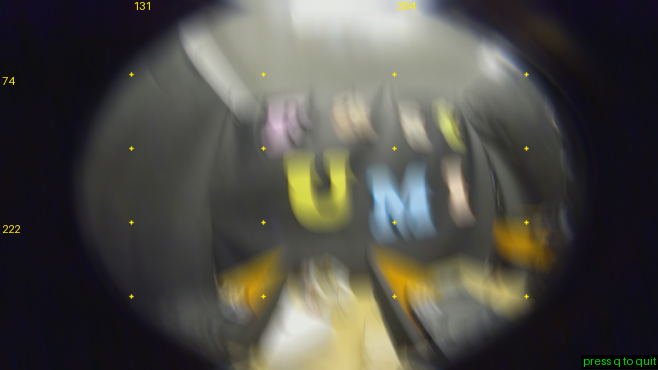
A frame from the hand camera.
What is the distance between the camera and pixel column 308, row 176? 81.9 centimetres.
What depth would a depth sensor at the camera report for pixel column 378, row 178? 77.7 centimetres.
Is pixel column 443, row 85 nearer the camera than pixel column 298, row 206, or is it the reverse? Pixel column 298, row 206.
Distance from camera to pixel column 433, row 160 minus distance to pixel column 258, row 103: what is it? -161.2 centimetres.
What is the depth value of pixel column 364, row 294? 51.8 centimetres.
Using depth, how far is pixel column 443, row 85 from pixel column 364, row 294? 274.4 centimetres.
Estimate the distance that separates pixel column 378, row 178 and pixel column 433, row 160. 36.4 centimetres.
